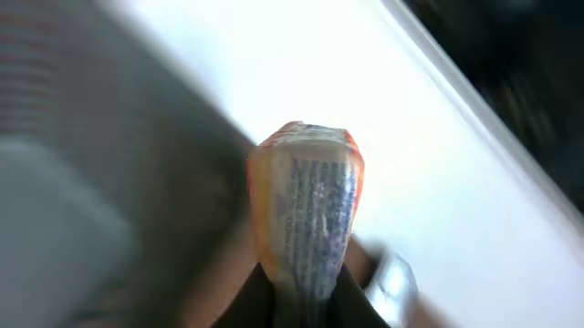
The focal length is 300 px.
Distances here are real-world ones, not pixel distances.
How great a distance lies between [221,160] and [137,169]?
15.2 cm

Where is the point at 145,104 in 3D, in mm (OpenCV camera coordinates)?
(-268, -109, 530)

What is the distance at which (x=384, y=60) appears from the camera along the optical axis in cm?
43.7

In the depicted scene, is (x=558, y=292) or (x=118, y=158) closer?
(x=118, y=158)

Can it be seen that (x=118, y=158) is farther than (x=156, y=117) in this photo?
No

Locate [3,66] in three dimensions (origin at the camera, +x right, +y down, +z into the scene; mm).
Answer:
(-418, -142, 422)

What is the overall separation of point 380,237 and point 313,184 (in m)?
0.659

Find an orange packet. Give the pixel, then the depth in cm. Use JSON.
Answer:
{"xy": [306, 195], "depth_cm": 6.8}

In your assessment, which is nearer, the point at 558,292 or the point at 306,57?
the point at 306,57

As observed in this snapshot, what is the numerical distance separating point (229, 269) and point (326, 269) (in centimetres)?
46.2

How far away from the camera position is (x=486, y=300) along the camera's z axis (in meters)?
0.677

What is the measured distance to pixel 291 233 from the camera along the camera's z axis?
0.226ft

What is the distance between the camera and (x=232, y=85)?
57.0 centimetres

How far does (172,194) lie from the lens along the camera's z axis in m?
0.489

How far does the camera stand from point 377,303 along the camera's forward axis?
57.6 centimetres

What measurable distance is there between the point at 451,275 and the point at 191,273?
1.858 ft

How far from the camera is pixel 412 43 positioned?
416 mm

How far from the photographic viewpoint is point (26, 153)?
0.381m
